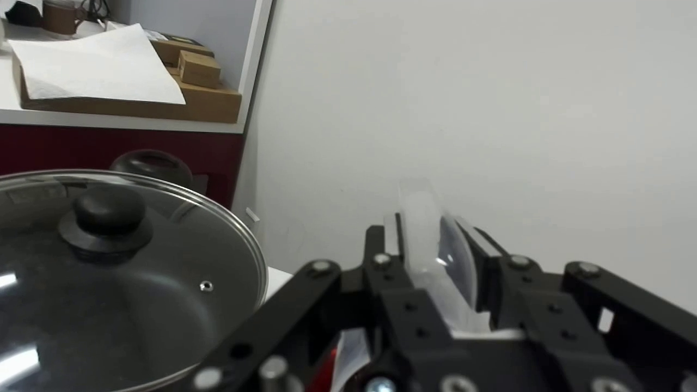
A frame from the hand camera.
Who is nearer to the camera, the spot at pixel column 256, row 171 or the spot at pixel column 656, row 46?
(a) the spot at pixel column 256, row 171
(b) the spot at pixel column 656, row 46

(b)

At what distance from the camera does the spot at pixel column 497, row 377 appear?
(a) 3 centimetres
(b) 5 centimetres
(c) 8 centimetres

(c)

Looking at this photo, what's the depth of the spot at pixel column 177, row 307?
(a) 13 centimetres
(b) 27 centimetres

(b)

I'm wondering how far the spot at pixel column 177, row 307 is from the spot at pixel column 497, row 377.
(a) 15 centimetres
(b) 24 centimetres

(b)

